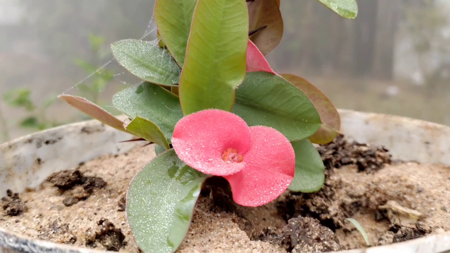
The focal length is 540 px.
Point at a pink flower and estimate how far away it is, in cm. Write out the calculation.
Position in the image: (236, 154)
Edge pixels: (176, 124), (290, 181)
Apparent size = √((290 - 176)² + (181 - 124)²) = 127 px
True size ≈ 3.5 cm
Distance from the camera = focal length × true size / apparent size = 540 × 3.5 / 127 = 14.9 cm
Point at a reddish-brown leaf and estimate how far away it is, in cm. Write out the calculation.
Position in the image: (94, 110)
Edge pixels: (62, 94), (130, 132)
Apparent size = √((130 - 62)² + (132 - 94)²) = 78 px
True size ≈ 2.3 cm
Distance from the camera = focal length × true size / apparent size = 540 × 2.3 / 78 = 15.9 cm
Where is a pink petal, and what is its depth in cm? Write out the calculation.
Position in the image: (263, 168)
Edge pixels: (247, 205), (280, 133)
Apparent size = √((280 - 247)² + (205 - 133)²) = 79 px
True size ≈ 2.2 cm
Distance from the camera = focal length × true size / apparent size = 540 × 2.2 / 79 = 15.0 cm
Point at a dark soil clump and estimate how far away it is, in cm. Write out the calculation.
Position in the image: (353, 155)
Edge pixels: (317, 150), (391, 161)
Apparent size = √((391 - 317)² + (161 - 150)²) = 75 px
True size ≈ 3.0 cm
Distance from the camera = focal length × true size / apparent size = 540 × 3.0 / 75 = 21.6 cm
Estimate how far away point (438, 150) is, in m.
0.220
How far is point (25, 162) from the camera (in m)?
0.199
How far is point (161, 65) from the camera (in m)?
0.170
